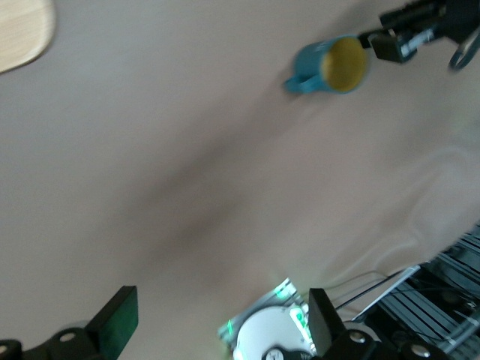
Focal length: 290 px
To get my fingers lined up with the cup, which way and how far do I move sideways? Use a full sentence.

Lining my fingers up with the cup takes a sideways move of 6.1 inches right.

What is the forward (approach-axis) distance from the jaw tips to the cutting board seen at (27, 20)? Use a full sentence.

Projected onto the approach axis, the distance from the fingertips to the cutting board comes to 8.7 inches.

How far apart sideways are the gripper tips and the cutting board, and in what direction? Use a full sentence.

With respect to the gripper tips, the lateral displacement of the cutting board is 10.2 inches left.

Forward gap along the tool axis between gripper tips and the cup? Use a full sentence.

In the gripper's forward direction, the gap from the tips to the cup measures 12.7 inches.

In the tool frame, what's the up-or-down component of the offset to the cutting board from the tool axis? Use a full sentence.

Aligning the fingers with the cutting board, as seen in the wrist camera, takes a vertical move of 9.8 inches up.

